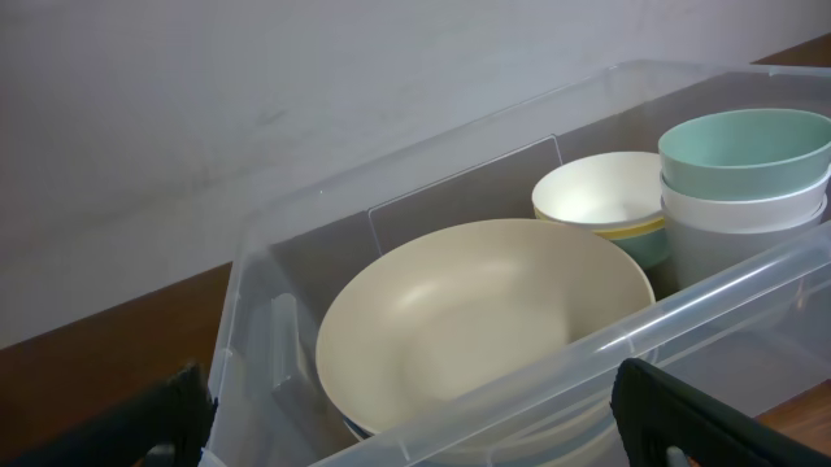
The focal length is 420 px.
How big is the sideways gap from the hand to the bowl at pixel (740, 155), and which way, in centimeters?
Right 19.8cm.
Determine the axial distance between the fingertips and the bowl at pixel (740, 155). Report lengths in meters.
Approximately 0.181m.
